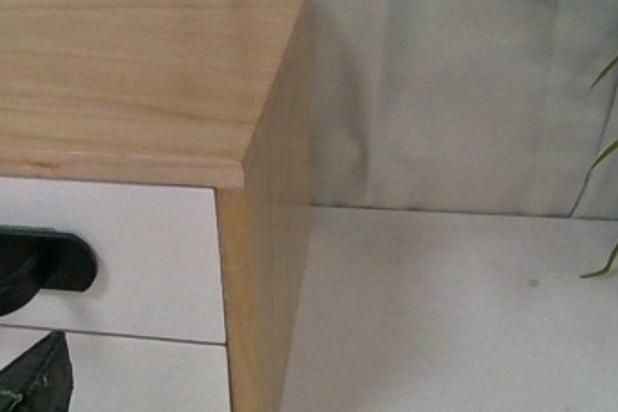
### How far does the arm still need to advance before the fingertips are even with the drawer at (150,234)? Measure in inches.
Roughly 6.7 in.

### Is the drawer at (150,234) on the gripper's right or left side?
Left!

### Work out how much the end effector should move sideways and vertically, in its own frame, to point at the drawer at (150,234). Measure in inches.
2.6 in left, 3.7 in down.

